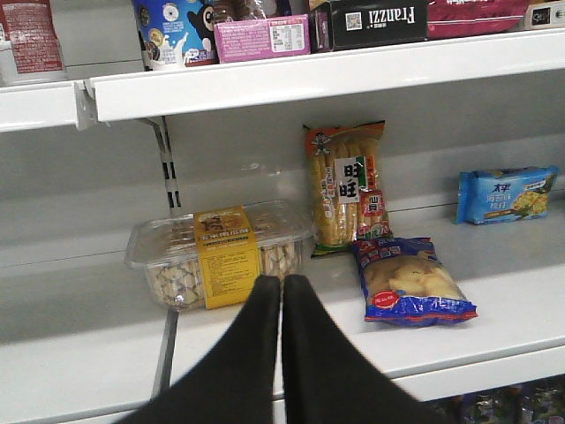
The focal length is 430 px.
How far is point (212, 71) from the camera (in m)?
0.311
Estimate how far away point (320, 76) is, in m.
0.321
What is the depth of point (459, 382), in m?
0.429
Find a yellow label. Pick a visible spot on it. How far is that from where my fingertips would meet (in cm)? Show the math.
Where the fingertips would meet: pixel (285, 307), depth ~ 12.0 cm
Yellow label: pixel (226, 245), depth ~ 52.4 cm
Forward = object depth - fingertip depth = 52.4 - 12.0 = 40.4 cm
Right of the fingertips ~ -7.1 cm
Down from the fingertips ~ 2.6 cm
Straight-line distance = sqrt(forward**2 + right**2 + down**2) = sqrt(40.4**2 + (-7.1)**2 + 2.6**2) = 41.1 cm
